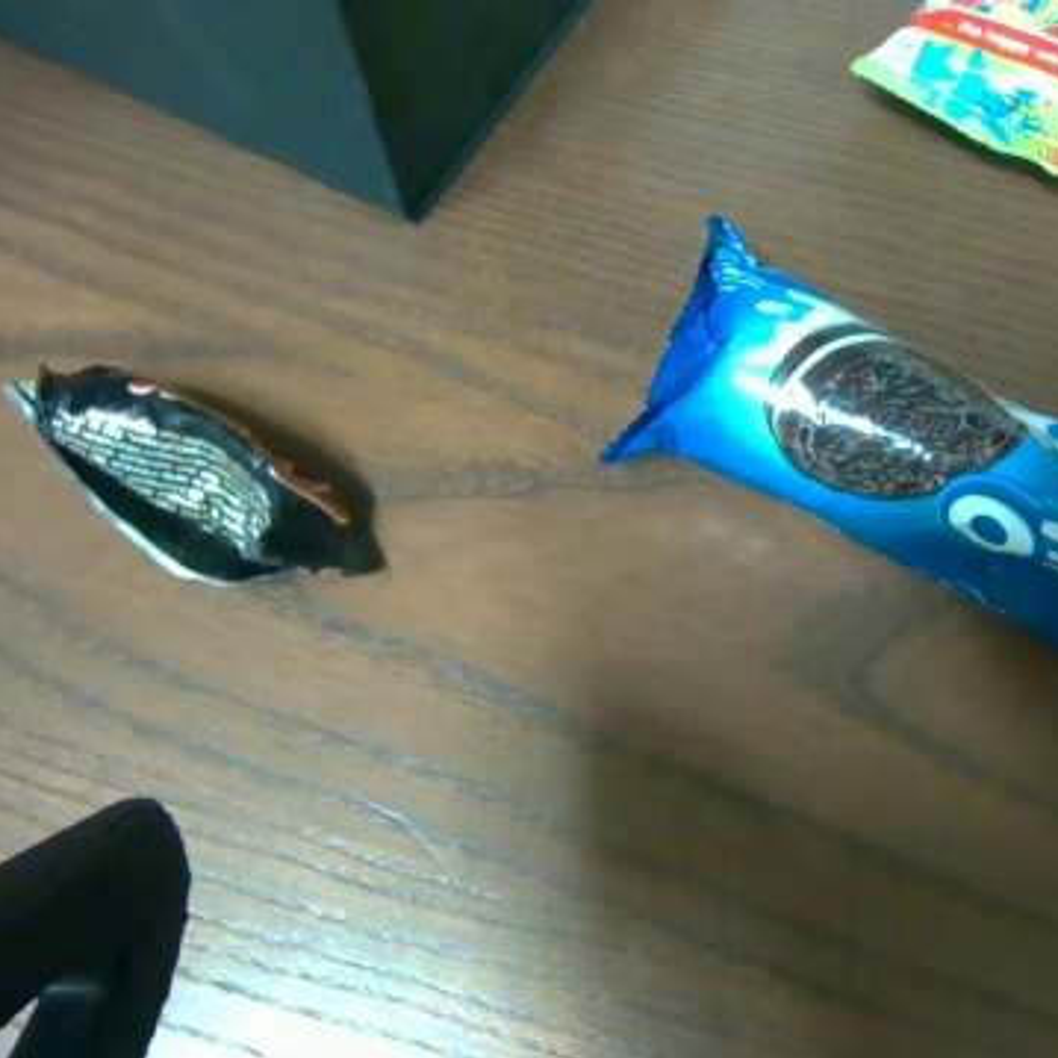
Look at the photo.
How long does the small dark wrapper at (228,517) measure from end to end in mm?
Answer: around 78 millimetres
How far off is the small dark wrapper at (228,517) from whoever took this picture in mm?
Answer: around 189 millimetres
